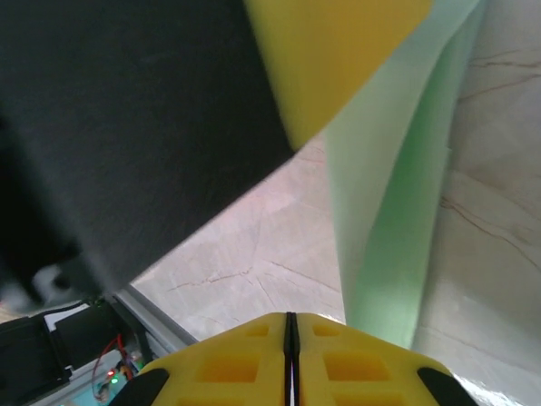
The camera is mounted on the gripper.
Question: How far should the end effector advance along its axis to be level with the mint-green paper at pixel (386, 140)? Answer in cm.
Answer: 2.6 cm

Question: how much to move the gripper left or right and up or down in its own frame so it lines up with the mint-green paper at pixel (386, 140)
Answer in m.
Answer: 0.026 m to the right, then 0.043 m up

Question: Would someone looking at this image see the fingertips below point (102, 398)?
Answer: no

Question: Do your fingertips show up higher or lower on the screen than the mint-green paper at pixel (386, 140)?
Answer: lower

